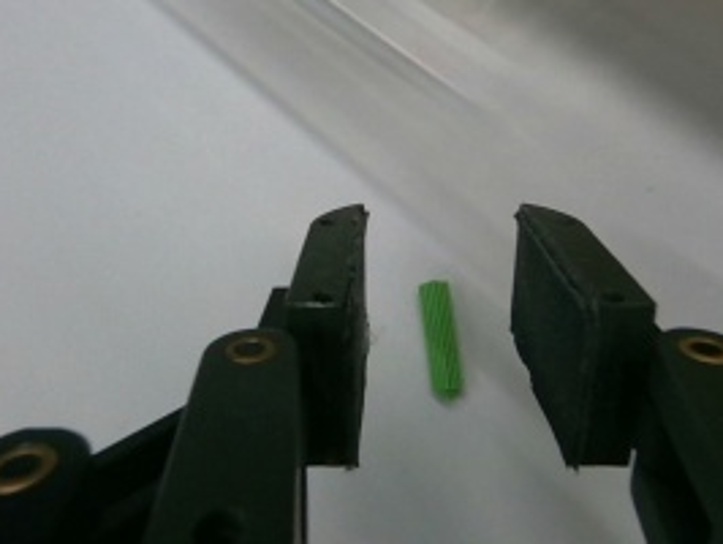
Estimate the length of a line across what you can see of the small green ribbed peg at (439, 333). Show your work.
True size ≈ 2.7 cm
Edges: (432, 280), (449, 402)
Size in pixels = √((449 − 432)² + (402 − 280)²) = 123 px
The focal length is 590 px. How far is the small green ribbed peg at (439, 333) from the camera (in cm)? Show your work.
Distance = focal length × true size / size in pixels = 590 × 2.7 / 123 = 13.0 cm
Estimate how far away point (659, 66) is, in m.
0.156
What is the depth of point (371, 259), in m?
0.142
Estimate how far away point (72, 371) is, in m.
0.138
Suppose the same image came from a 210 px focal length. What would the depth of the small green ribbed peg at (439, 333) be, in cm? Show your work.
Distance = focal length × true size / size in pixels = 210 × 2.7 / 123 = 4.6 cm
